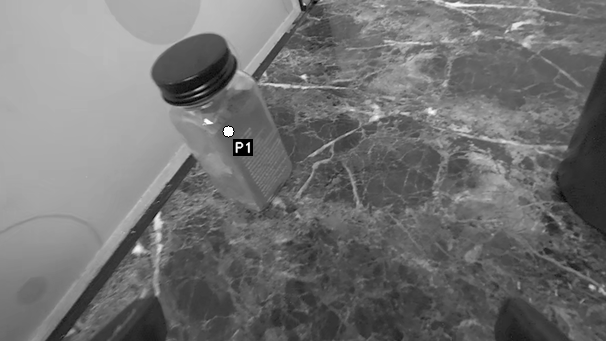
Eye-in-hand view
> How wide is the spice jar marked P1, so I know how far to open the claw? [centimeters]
5.1 cm.
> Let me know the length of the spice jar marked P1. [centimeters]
10.7 cm.
